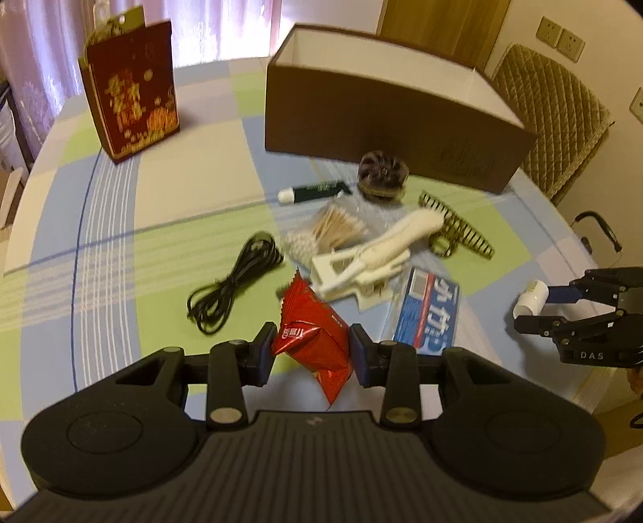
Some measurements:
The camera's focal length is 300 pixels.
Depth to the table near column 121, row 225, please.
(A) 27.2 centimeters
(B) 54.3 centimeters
A
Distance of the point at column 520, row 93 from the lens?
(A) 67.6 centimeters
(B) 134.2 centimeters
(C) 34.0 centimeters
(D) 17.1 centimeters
A
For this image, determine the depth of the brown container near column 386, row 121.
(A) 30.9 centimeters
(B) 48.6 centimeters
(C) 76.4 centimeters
A
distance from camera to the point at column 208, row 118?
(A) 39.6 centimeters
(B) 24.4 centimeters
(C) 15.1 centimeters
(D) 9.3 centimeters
A
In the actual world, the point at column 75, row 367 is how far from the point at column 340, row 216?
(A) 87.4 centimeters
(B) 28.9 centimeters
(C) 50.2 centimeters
B
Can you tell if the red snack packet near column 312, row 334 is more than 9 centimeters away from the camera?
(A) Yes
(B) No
A
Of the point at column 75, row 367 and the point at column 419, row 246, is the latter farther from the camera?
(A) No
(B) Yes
B
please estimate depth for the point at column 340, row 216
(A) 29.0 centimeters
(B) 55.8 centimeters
A
